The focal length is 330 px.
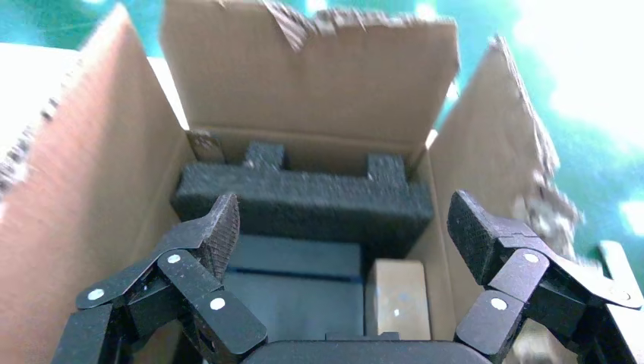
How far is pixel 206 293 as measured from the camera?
3.29 inches

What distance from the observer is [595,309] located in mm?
86

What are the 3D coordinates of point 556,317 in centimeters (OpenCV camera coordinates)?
(6.7, 3.8, 9.5)

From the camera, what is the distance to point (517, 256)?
98mm

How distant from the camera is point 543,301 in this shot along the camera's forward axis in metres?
0.096

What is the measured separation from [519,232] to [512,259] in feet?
0.071

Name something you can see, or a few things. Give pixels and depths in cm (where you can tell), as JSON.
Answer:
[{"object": "small box", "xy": [395, 297]}, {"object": "foam", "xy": [304, 201], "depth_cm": 31.2}]

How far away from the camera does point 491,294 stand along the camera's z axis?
3.22 inches

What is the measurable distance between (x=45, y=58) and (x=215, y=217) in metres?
0.523

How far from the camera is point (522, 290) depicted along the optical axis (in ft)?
0.278

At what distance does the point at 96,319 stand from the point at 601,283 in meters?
0.130

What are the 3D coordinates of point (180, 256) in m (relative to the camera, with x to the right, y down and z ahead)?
(-0.043, 0.021, 0.098)

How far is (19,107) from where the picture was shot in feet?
1.368

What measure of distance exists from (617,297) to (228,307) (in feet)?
0.323

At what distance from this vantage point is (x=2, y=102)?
1.376ft
